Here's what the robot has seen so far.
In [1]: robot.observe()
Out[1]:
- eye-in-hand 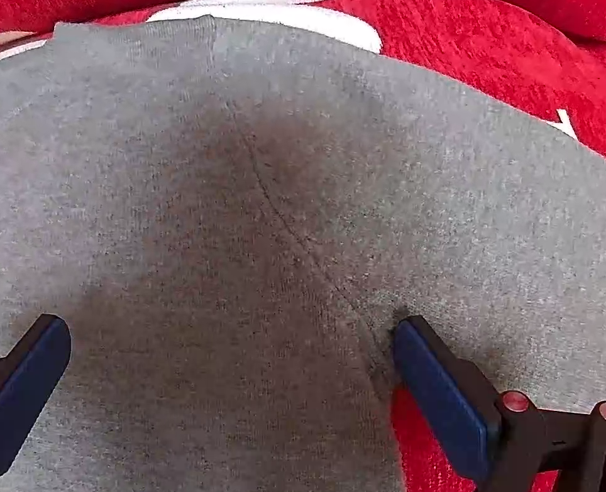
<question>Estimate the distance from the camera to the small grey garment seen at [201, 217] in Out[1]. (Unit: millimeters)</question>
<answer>134</answer>
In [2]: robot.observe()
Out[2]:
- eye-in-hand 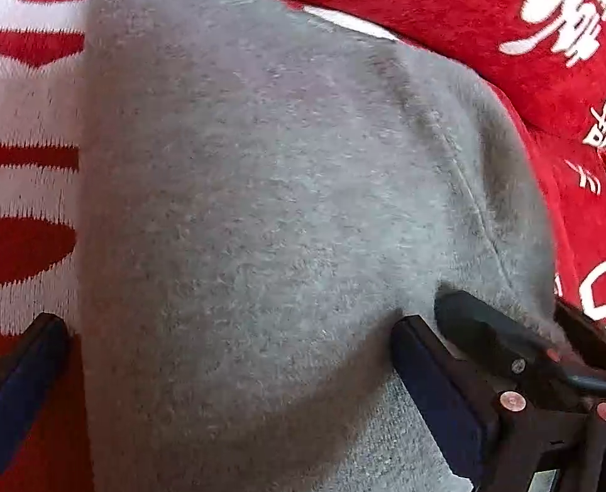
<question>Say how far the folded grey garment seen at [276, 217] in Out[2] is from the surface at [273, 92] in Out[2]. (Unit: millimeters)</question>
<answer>49</answer>
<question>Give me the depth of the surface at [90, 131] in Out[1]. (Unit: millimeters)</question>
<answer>149</answer>
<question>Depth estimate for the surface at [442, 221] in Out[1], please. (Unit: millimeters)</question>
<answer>136</answer>
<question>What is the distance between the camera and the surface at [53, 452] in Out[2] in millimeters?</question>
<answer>86</answer>
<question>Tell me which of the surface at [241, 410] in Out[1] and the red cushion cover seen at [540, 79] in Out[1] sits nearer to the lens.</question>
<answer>surface at [241, 410] in Out[1]</answer>
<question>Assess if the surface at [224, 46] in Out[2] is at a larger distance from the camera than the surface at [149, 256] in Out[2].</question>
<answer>Yes.</answer>
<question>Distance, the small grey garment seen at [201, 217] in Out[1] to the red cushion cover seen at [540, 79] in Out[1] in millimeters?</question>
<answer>219</answer>
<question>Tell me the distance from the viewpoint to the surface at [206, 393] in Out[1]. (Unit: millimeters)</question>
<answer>111</answer>
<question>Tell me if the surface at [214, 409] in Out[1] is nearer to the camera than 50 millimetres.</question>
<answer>No.</answer>
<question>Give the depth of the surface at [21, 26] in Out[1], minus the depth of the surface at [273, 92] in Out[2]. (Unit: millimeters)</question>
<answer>49</answer>
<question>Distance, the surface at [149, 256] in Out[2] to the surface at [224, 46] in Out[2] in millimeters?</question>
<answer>83</answer>
